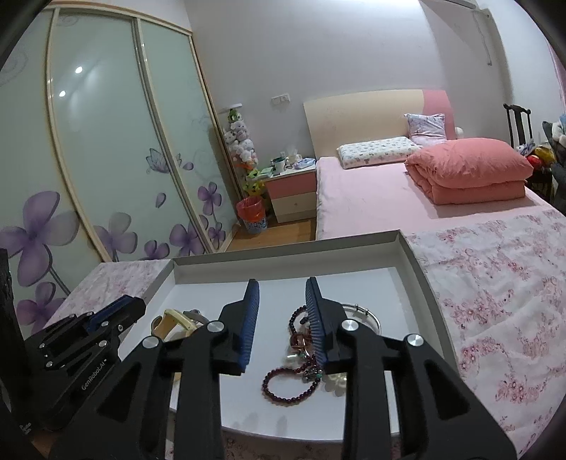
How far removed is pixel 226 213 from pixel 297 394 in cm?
196.5

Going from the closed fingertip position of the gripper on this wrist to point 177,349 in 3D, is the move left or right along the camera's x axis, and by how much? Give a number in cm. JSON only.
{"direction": "left", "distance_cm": 4.1}

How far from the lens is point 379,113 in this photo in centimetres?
160.3

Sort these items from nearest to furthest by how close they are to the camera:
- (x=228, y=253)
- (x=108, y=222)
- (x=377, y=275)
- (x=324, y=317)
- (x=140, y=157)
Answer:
1. (x=324, y=317)
2. (x=377, y=275)
3. (x=228, y=253)
4. (x=108, y=222)
5. (x=140, y=157)

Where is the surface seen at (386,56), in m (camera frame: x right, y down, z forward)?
(0.953, -1.585, 1.352)

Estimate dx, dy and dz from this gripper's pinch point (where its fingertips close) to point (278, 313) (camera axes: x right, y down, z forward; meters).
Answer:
(-0.006, 0.049, 0.083)

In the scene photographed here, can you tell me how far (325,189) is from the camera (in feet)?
4.26

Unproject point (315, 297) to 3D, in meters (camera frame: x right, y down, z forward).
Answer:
(0.016, 0.033, 0.100)

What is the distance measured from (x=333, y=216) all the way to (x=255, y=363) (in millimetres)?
897

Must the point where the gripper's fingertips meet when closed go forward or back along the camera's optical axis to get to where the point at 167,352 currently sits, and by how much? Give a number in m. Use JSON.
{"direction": "back", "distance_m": 0.066}

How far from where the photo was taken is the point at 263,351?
17.6cm

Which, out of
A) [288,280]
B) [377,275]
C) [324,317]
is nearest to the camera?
[324,317]

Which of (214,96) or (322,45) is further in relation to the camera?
(214,96)

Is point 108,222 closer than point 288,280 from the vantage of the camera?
No

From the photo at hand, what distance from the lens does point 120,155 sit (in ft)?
3.01

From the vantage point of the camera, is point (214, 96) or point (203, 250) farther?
point (214, 96)

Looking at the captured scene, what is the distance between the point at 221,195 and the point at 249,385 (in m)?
1.94

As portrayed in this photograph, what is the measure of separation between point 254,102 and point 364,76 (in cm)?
107.0

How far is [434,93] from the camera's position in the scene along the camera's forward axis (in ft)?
4.49

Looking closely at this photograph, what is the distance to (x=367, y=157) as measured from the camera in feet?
4.75

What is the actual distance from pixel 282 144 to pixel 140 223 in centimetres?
144.9

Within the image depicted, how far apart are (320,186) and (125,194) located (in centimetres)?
118.9

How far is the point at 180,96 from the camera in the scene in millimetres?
1415

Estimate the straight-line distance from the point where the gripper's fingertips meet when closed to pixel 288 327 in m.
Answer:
0.09

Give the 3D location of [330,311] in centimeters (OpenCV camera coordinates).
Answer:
(2.1, 3.6, 9.0)

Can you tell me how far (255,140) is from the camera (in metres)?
1.99

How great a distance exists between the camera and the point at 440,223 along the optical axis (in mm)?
722
